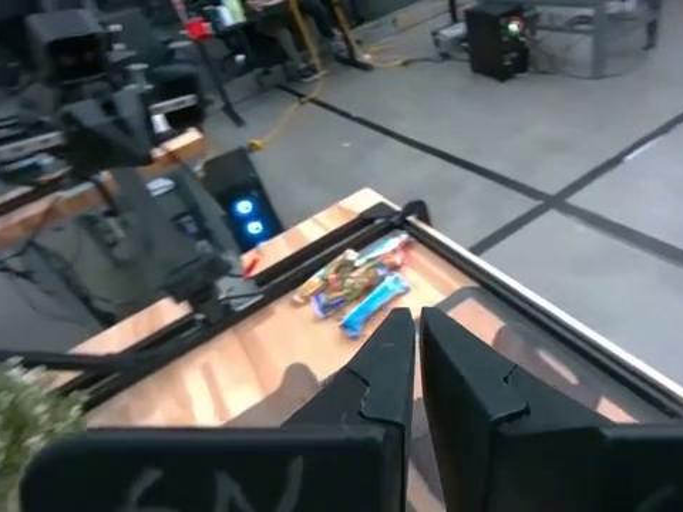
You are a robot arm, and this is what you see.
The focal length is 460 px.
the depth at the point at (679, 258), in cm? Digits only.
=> 166.6
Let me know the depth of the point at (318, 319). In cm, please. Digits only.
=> 75.6
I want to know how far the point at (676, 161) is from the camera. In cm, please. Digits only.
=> 211.3
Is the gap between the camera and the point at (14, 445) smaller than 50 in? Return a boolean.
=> true
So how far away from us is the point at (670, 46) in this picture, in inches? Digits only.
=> 121.4
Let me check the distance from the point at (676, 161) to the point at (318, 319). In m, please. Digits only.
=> 2.220
